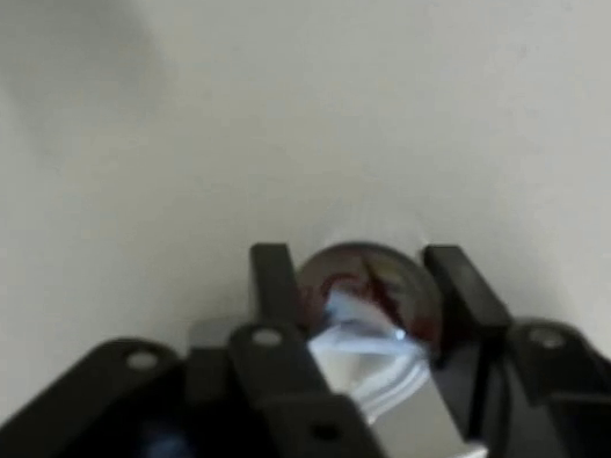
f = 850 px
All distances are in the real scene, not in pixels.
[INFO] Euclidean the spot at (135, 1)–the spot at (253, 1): 3.3 centimetres
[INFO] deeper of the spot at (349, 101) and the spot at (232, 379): the spot at (349, 101)
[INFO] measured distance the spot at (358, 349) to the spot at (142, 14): 12.5 centimetres
